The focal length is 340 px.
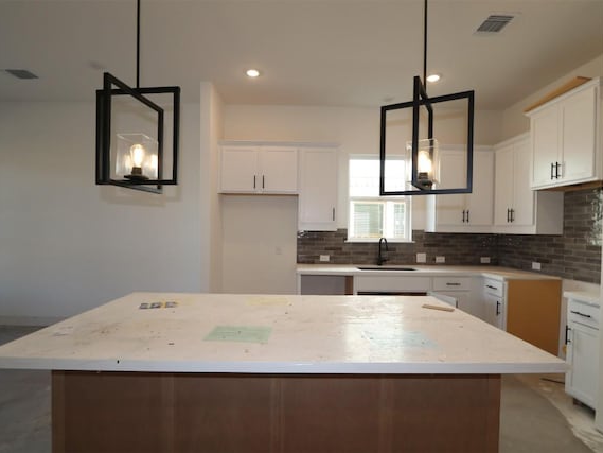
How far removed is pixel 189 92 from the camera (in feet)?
12.9

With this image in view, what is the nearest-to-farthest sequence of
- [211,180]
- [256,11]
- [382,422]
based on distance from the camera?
[382,422]
[256,11]
[211,180]

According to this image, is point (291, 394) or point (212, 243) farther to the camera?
point (212, 243)

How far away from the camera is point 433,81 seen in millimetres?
3476

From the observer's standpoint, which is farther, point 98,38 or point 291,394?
point 98,38

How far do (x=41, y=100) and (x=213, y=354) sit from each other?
4742 millimetres

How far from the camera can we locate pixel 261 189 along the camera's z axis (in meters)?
3.95

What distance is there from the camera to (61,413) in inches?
54.7

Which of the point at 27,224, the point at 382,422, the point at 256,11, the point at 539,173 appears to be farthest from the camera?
the point at 27,224

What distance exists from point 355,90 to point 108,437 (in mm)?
3661

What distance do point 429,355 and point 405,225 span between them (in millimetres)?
3330

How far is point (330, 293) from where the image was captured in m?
4.23

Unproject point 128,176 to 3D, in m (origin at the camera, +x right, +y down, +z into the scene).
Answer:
(-0.82, -0.24, 1.60)

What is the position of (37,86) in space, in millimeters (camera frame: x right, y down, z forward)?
(-3012, -1597, 3843)

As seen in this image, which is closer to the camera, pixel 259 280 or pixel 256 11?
pixel 256 11

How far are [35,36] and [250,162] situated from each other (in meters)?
2.16

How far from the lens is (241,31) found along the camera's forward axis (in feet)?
8.89

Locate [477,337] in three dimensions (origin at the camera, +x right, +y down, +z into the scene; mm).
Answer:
(739, 468, 1412)

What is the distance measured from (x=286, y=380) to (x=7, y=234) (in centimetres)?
477

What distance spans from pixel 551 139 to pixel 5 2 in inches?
175

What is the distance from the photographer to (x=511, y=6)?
2.35 m

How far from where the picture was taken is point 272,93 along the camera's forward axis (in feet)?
12.8

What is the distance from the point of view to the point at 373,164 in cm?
438
